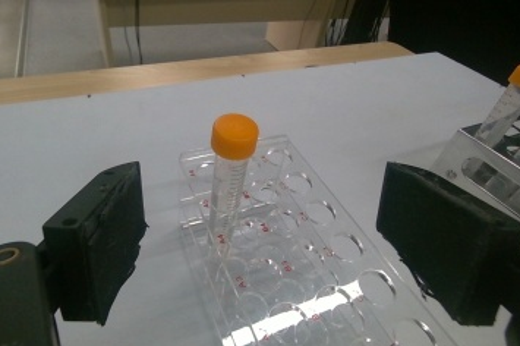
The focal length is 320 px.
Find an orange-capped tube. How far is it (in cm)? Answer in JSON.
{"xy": [236, 128], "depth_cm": 14.1}
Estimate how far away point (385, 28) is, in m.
1.463
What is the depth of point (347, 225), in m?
0.175
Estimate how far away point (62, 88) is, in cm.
40.2
